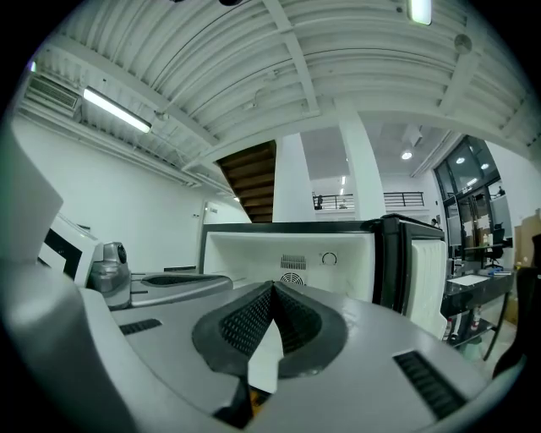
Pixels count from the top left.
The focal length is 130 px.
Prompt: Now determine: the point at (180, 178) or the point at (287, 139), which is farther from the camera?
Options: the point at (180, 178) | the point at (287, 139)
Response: the point at (180, 178)

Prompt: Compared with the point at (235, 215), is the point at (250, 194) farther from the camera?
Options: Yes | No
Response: No

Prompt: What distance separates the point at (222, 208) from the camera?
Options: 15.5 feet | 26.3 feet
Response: 15.5 feet

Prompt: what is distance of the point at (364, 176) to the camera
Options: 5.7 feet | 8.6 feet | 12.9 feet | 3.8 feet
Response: 3.8 feet

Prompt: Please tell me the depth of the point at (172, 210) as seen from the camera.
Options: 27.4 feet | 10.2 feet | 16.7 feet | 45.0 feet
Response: 10.2 feet

